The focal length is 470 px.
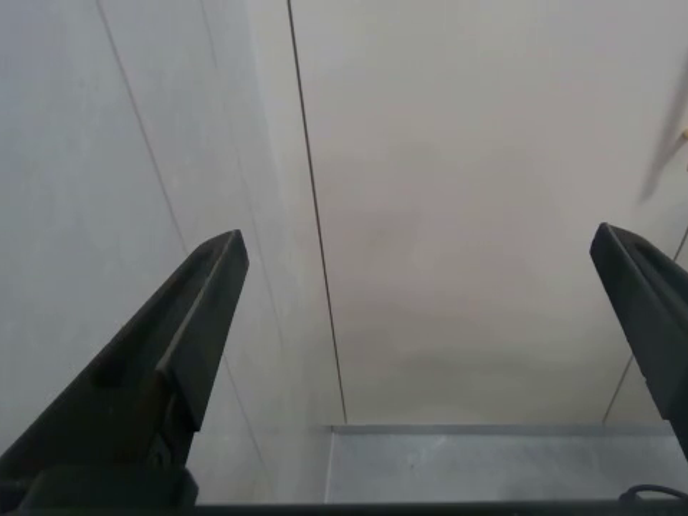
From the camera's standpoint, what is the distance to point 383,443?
836 millimetres

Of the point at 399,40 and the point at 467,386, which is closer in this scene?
the point at 399,40

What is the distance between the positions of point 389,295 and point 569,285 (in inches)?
9.83

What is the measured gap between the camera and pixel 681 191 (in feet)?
1.685

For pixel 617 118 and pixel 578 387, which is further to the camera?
pixel 578 387

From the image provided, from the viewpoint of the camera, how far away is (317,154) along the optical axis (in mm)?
526

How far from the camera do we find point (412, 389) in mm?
769

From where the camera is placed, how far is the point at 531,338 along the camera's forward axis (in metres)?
0.680

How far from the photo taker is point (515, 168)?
0.518 metres

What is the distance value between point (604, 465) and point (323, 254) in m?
0.637

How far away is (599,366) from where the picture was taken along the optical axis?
71.3 centimetres

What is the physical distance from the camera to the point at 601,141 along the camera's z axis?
0.490 metres

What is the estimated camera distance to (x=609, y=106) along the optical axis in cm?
46.5

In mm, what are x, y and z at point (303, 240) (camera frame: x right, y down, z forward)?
(-49, -22, 597)

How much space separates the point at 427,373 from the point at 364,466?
0.702 feet

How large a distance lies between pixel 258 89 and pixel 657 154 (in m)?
0.441

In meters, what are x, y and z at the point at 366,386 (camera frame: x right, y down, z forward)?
(0.039, 0.213, 0.767)

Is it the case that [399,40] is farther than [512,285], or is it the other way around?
[512,285]

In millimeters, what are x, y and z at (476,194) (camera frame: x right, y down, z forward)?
(158, -76, 540)

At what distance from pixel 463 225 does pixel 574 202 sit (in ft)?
0.443

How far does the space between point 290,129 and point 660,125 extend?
1.314 feet
